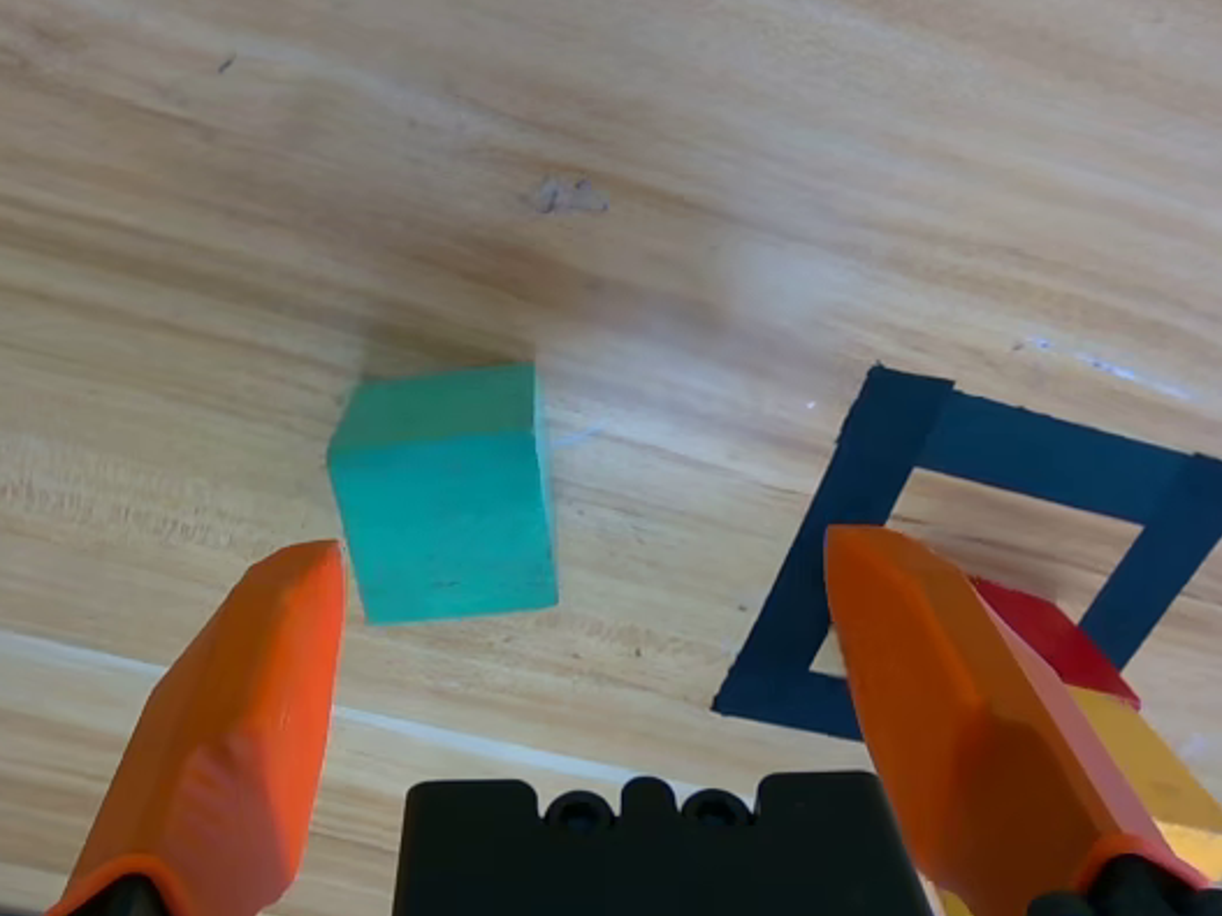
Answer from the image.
Question: Which is further off, the tape rectangle at <879, 451> or the green cube at <444, 495>?
Answer: The tape rectangle

Question: Can you estimate how wide the green cube at <444, 495> actually is?
Answer: Approximately 4.1 centimetres

Question: I'd like to know the distance between the green cube at <444, 495> and the tape rectangle at <879, 451>.
Answer: Approximately 10.7 centimetres

